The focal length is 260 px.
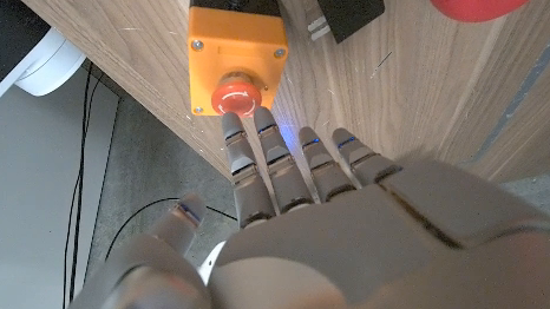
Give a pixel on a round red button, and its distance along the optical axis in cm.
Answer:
[236,100], 19.8 cm

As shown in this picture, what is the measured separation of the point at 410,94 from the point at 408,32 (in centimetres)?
10.6

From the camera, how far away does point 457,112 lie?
1.358 feet

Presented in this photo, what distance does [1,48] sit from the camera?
1.126 ft

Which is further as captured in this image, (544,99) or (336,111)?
(544,99)

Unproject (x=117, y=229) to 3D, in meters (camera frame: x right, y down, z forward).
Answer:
(-0.643, 0.280, 1.055)

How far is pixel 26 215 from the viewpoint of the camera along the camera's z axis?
87.1 cm

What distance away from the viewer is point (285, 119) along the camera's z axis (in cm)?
36.6

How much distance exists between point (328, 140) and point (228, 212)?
0.632 meters

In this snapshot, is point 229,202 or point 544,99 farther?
point 229,202

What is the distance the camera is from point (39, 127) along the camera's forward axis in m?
0.971

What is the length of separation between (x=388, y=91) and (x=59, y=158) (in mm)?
1208

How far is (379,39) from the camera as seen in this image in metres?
0.275

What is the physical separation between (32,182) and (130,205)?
1.087ft

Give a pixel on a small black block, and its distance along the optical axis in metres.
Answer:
(348,4), 0.206 metres

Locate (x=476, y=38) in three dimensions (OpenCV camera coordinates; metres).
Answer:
(0.220, -0.118, 0.294)

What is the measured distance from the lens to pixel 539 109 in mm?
438

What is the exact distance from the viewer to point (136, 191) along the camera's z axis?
1106 mm

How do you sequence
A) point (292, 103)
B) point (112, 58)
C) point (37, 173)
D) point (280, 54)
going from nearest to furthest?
point (280, 54)
point (112, 58)
point (292, 103)
point (37, 173)
